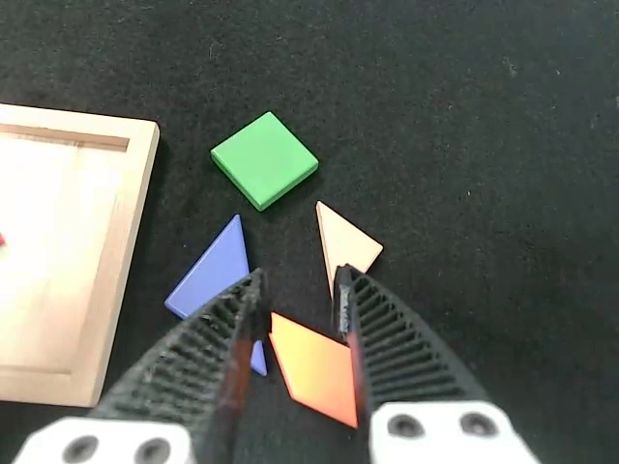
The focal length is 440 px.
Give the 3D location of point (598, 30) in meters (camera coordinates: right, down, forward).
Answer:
(0.177, -0.117, 0.263)

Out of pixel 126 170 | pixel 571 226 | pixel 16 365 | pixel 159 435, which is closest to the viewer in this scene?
pixel 159 435

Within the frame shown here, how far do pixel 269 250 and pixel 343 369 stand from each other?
58 millimetres

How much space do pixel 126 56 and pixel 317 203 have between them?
12.4 centimetres

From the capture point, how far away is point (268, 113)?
207 millimetres

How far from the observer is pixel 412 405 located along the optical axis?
8.2 cm

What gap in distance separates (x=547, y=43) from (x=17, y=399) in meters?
0.310

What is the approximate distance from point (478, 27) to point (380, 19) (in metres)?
0.057

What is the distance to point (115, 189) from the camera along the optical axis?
191mm

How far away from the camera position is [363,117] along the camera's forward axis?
22.2 cm

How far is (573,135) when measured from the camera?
23.0 cm

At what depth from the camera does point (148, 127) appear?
0.649ft

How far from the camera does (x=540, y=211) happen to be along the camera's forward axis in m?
0.211

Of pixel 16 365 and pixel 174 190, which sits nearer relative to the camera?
pixel 16 365

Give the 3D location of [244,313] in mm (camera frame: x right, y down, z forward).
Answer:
(-15, 22, 110)

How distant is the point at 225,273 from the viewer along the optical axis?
0.581 feet

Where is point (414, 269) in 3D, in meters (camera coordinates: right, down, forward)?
(0.049, 0.019, 0.195)

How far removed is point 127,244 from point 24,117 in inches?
3.03

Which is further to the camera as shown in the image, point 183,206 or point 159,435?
point 183,206

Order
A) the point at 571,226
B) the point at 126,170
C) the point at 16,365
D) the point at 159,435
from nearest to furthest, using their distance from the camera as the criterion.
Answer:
the point at 159,435
the point at 16,365
the point at 126,170
the point at 571,226

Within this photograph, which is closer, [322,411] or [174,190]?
[322,411]

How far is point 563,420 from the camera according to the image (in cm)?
17.6

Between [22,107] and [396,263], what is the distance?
0.180 metres
